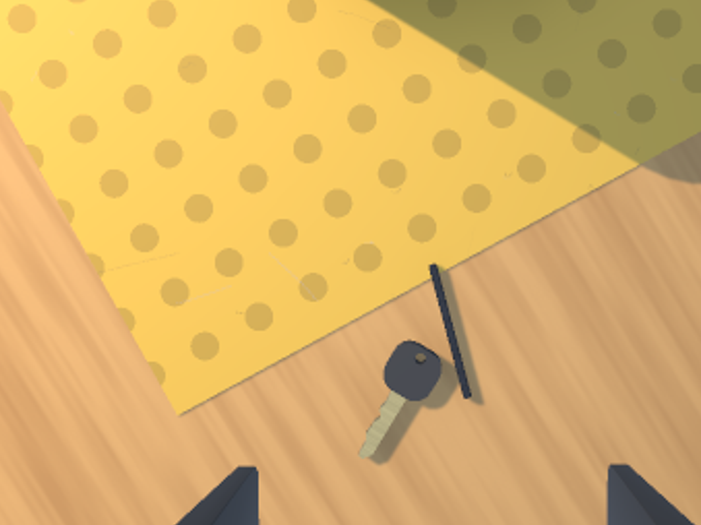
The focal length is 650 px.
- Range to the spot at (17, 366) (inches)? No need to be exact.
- Approx. 10 inches
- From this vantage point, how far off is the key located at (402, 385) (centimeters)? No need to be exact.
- Approx. 24 centimeters
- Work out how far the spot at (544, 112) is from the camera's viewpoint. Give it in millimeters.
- Approx. 217 millimeters
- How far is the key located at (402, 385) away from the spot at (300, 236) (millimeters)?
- Approx. 63 millimeters
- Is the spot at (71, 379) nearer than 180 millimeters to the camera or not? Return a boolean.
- False
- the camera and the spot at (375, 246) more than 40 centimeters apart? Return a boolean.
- False
